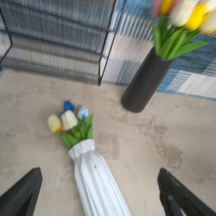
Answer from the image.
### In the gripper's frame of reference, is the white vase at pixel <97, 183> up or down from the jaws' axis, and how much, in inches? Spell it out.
six inches down

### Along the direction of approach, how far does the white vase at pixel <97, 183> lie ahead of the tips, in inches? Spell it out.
four inches

